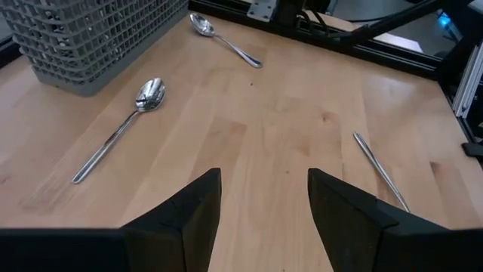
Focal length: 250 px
[request] From the camera's view, which side of the gripper is the thin curved shaft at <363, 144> on, right or left?
(A) left (B) right
[reply] B
[request] Say the basket at <83, 38> is blown leftward. Does it drift toward the middle or the edge of the image?
(A) the edge (B) the middle
[reply] A
[request] To back away from the basket at <83, 38>, should the gripper move toward the right or left side of the image?
(A) left (B) right
[reply] B
[request] Suppose the image is mirrored so that its top and bottom trade places. Is the thin curved shaft then on the left or right side?
(A) right (B) left
[reply] A
